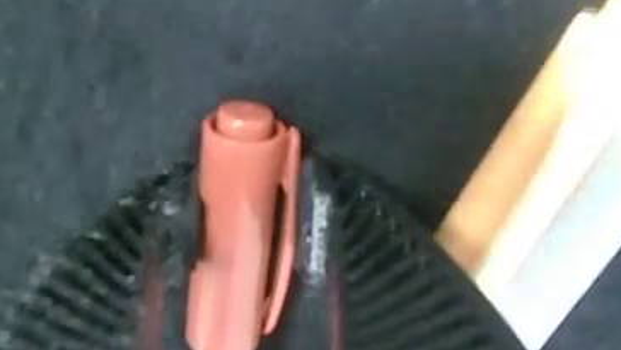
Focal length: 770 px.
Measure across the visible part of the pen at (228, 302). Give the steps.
Actual span ≈ 1.5 cm
Endpoints: (188, 299), (281, 306)
Apparent span = sqrt((281 - 188)^2 + (306 - 299)^2) = 93 px
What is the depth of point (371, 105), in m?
0.116
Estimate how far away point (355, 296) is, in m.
0.100
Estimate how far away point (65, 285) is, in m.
0.099
